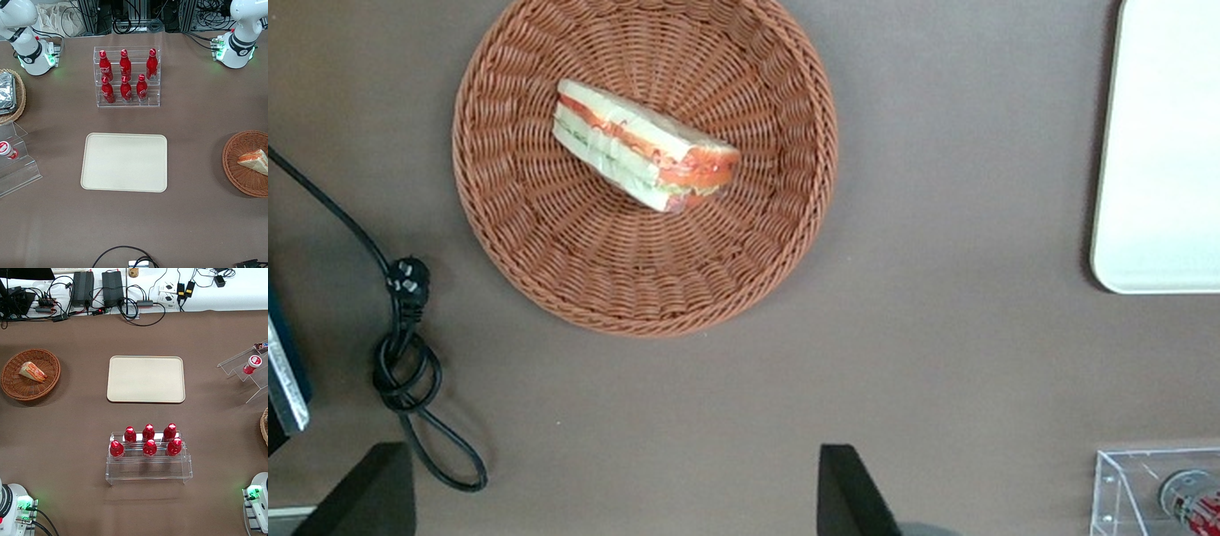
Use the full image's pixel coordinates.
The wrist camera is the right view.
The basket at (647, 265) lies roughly 42.3 centimeters from the fingertips.
